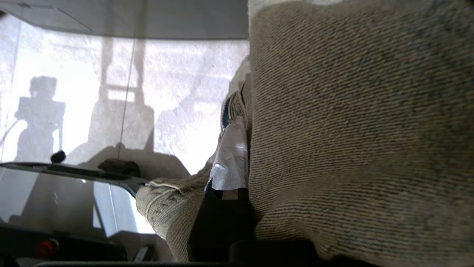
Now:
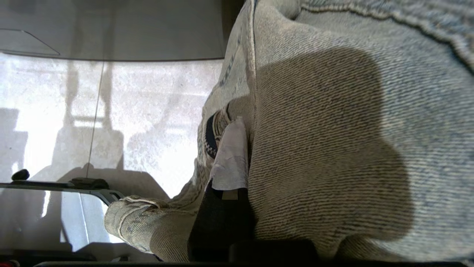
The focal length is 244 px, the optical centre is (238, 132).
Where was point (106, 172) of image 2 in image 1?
[137, 153]
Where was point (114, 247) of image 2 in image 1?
[140, 237]
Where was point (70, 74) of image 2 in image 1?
[102, 52]
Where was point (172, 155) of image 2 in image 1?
[200, 140]
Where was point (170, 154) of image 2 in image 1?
[198, 138]
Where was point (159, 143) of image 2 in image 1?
[188, 127]
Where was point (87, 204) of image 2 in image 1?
[116, 195]
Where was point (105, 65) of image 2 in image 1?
[136, 43]
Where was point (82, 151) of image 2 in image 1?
[114, 131]
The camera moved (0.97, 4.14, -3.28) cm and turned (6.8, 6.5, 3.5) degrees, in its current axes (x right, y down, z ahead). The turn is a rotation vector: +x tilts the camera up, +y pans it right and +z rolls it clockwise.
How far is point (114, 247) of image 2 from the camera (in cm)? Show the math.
Same point in image 1: (140, 237)
Lens distortion: small
Corrected for the turn = (140, 237) rotated by (-6.8, -6.5, -3.5) degrees = (107, 288)
Disparity in y = 288 - 247 = 41 px
Pixels from centre = 288 - 132 = 156 px
Depth = (focal length · move down - pixels from centre · move ahead) / disparity = (244 · 4.14 - 156 · (-3.28)) / 41 = (1010.16 - (-511.68)) / 41 = 1521.84 / 41 = 37.1 cm
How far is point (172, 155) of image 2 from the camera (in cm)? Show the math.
Same point in image 1: (200, 140)
Lens distortion: small
Corrected for the turn = (200, 140) rotated by (-6.8, -6.5, -3.5) degrees = (172, 173)
Disparity in y = 173 - 155 = 18 px
Pixels from centre = 173 - 132 = 41 px
Depth = (focal length · move down - pixels from centre · move ahead) / disparity = (244 · 4.14 - 41 · (-3.28)) / 18 = (1010.16 - (-134.48)) / 18 = 1144.64 / 18 = 63.6 cm
